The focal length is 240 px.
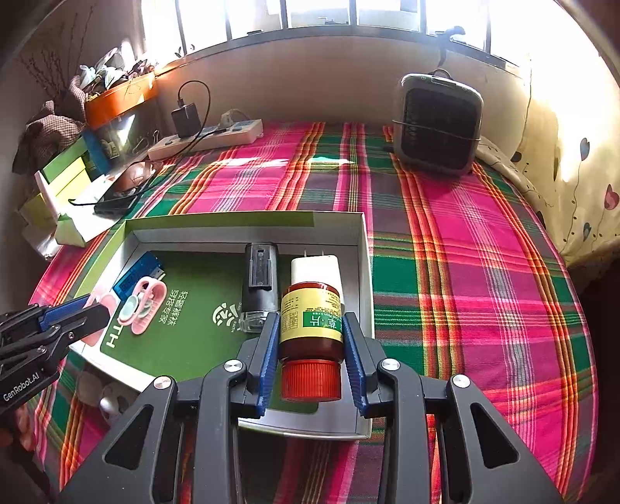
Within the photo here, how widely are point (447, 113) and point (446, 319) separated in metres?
0.238

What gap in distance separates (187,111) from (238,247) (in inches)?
14.19

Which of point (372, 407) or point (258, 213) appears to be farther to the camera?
point (258, 213)

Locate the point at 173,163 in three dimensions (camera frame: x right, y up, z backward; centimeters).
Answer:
(-25.2, 18.1, -36.8)

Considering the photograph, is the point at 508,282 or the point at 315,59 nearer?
the point at 508,282

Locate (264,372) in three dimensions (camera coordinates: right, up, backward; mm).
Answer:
(-15, -39, -75)

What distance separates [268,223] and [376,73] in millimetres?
405

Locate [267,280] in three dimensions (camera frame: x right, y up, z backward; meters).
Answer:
(-0.026, -0.013, -0.152)

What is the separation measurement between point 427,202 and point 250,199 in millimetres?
195

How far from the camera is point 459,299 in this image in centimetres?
15.5

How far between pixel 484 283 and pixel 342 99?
43.1cm

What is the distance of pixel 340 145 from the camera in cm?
33.9

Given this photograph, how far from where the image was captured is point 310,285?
114mm

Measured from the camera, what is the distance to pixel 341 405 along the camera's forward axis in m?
0.117

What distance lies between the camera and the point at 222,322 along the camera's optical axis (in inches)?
6.14

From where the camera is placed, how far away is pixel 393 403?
0.062m

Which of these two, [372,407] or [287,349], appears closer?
[372,407]

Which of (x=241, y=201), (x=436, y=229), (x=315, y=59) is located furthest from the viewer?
(x=315, y=59)

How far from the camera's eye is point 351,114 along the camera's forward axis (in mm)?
421

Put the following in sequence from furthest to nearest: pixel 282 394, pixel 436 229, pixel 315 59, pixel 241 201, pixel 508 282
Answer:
1. pixel 315 59
2. pixel 241 201
3. pixel 436 229
4. pixel 508 282
5. pixel 282 394

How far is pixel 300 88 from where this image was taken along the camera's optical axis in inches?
15.95

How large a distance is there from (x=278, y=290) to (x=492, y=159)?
41.8 centimetres

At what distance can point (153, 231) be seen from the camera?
0.205 metres
